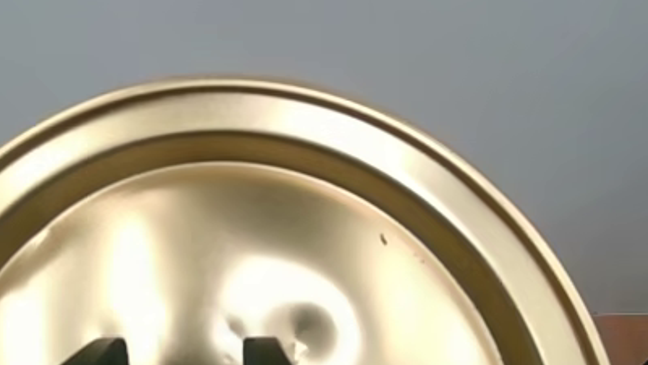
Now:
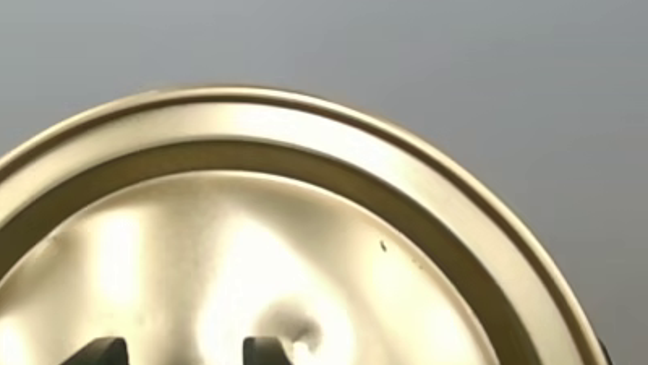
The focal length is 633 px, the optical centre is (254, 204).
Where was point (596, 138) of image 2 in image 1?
[623, 13]
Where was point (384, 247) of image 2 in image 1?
moved
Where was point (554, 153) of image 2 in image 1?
[564, 33]
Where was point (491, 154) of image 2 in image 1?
[480, 35]
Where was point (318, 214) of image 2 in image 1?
moved
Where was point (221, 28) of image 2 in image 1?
out of view
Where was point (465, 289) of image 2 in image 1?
moved
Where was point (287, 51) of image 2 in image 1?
out of view
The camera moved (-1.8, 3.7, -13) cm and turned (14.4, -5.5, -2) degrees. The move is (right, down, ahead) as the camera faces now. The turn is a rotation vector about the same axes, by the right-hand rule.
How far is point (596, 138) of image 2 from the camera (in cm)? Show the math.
In image 1: (623, 13)
Lens distortion: small
Corrected for the turn = (623, 13) rotated by (-14.4, 5.5, 2) degrees = (696, 185)
Parallax in x = 696 - 596 = 100 px
Pixels from centre = 696 - 254 = 442 px
Depth = (focal length * move right - pixels from centre * move ahead) / parallax = (633 * (-1.8) - 442 * (-13)) / 100 = (-1139.4 - (-5746)) / 100 = 4606.6 / 100 = 46.1 cm
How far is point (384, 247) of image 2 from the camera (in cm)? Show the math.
In image 1: it moved, so can't triangulate
Depth by eye ≈ 14.5 cm
